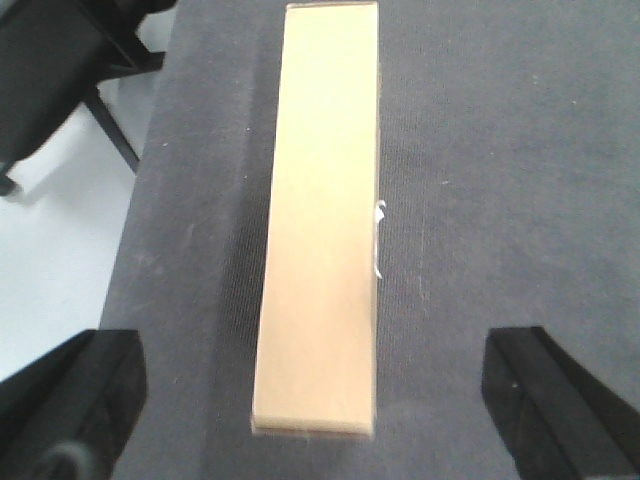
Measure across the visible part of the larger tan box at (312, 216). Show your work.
Real size ≈ 4.5 cm
Edges: (270, 215), (373, 218)
Apparent size = √((373 − 270)² + (218 − 215)²) = 103 px
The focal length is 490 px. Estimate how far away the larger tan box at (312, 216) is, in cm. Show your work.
Distance = focal length × real size / apparent size = 490 × 4.5 / 103 = 21.4 cm
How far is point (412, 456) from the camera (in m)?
0.333
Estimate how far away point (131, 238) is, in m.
0.399
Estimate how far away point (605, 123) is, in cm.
38.7
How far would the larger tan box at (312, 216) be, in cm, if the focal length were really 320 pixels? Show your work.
Distance = focal length × real size / apparent size = 320 × 4.5 / 103 = 14.0 cm
